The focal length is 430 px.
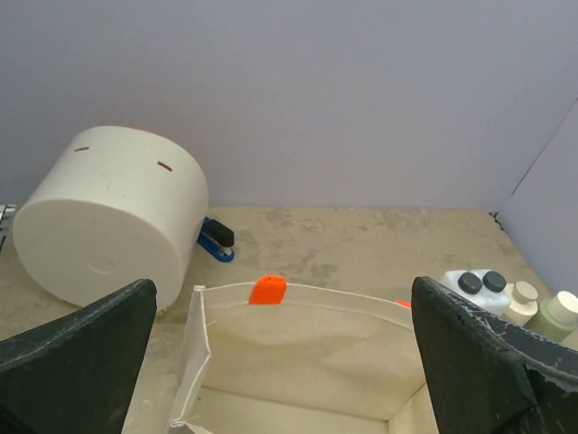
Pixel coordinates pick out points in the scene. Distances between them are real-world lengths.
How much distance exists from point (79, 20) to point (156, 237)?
359 millimetres

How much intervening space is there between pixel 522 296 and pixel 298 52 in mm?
566

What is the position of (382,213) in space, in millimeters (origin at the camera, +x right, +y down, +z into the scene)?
(229, -9, 1043)

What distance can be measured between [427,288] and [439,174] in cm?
96.2

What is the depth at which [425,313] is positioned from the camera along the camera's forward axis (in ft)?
0.43

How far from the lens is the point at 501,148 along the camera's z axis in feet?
3.33

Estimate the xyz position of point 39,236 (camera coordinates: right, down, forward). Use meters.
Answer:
(-0.328, 0.026, 0.576)

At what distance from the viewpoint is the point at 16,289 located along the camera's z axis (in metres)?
0.69

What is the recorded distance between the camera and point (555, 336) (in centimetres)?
72.6

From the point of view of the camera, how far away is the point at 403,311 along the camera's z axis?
1.671 feet

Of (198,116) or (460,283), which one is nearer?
(460,283)

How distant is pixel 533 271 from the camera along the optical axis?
1.00 metres

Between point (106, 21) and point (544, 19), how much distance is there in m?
0.79

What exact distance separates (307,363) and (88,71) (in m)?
0.57

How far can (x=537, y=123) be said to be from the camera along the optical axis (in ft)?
3.23

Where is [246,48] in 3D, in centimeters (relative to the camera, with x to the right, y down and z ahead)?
(-7.1, -28.4, 72.4)

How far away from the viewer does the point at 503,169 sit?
1066mm

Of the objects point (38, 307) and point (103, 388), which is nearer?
point (103, 388)

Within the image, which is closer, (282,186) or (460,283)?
(460,283)

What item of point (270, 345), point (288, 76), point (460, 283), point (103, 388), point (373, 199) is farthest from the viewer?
point (373, 199)

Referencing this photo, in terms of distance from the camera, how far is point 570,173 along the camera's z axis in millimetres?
964

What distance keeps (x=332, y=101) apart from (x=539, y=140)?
0.56m

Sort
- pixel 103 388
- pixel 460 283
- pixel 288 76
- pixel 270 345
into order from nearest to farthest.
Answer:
1. pixel 103 388
2. pixel 270 345
3. pixel 460 283
4. pixel 288 76
